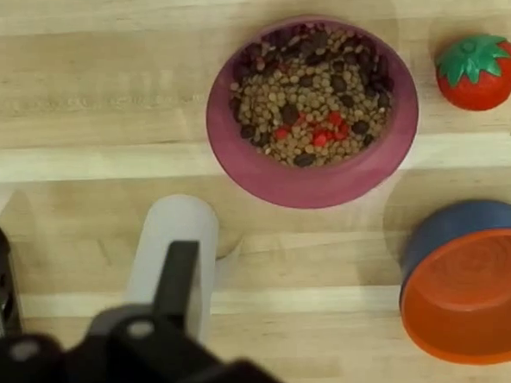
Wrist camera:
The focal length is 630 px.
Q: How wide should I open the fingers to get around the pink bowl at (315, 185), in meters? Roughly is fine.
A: About 0.12 m
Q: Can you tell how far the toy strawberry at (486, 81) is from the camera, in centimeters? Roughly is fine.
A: About 35 cm
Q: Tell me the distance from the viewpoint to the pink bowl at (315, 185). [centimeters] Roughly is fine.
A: About 40 cm
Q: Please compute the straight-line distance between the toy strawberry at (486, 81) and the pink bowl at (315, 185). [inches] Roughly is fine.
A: About 5 in
